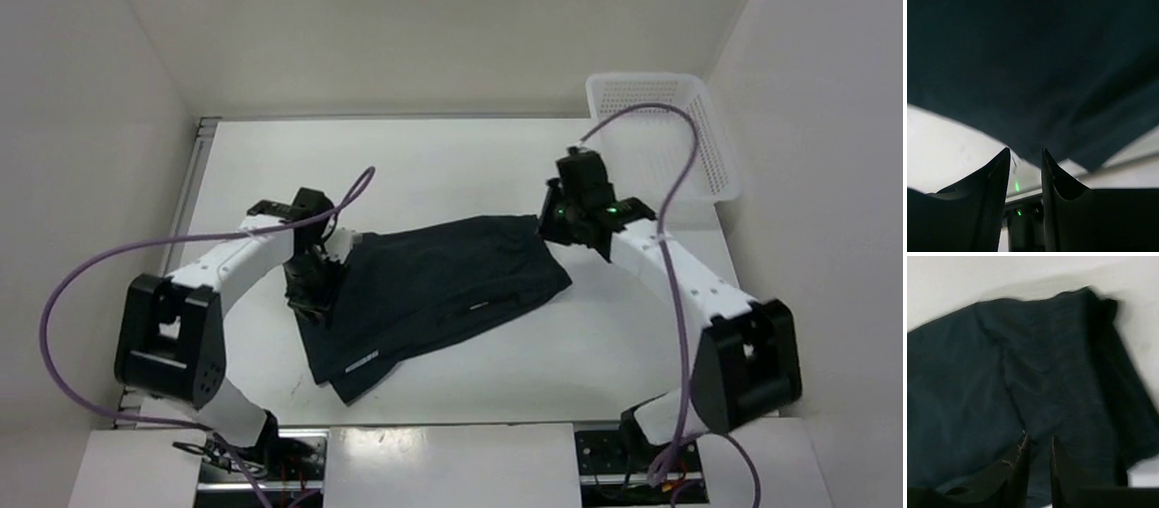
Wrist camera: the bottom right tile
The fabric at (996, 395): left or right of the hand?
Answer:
left
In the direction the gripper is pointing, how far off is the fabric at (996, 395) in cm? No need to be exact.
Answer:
10 cm
